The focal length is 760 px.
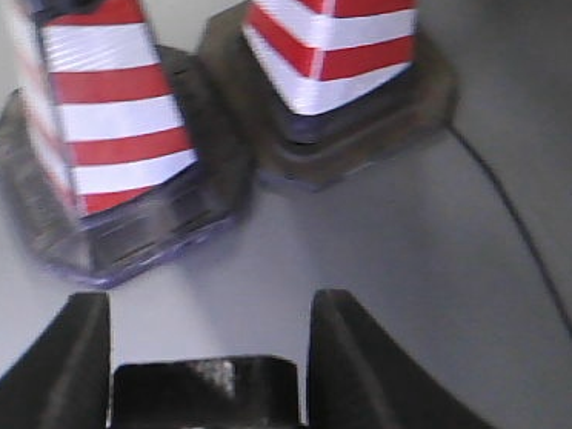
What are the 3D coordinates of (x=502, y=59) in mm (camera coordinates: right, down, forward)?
(357, -260, 1291)

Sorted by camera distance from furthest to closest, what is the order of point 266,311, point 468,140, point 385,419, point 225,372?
point 468,140 → point 266,311 → point 225,372 → point 385,419

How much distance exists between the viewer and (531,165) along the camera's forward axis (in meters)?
1.225

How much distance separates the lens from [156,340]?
108.4 centimetres

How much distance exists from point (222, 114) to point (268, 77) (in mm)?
91

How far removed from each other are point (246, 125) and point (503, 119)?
414 mm

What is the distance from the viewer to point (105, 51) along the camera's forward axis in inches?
30.37

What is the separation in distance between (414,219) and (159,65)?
515 mm

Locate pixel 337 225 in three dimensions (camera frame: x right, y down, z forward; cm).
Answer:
(7.8, 1.6, 116.9)

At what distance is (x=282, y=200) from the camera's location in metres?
1.176

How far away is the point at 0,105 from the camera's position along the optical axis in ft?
3.906

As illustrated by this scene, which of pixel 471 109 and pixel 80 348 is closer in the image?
pixel 80 348

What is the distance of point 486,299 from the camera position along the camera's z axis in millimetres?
1146

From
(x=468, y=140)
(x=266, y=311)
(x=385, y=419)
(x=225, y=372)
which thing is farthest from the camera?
(x=468, y=140)

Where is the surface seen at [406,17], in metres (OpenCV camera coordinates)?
(0.161, -0.263, 1.017)

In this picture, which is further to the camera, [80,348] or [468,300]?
[468,300]

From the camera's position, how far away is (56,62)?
2.455 feet

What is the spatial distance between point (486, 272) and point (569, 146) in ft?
0.843

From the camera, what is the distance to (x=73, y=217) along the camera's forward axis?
3.476ft

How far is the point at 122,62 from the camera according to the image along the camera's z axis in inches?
31.44

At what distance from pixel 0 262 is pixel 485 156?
76.1 centimetres

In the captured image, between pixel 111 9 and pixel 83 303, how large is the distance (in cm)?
64.7

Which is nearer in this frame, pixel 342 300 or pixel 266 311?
pixel 342 300
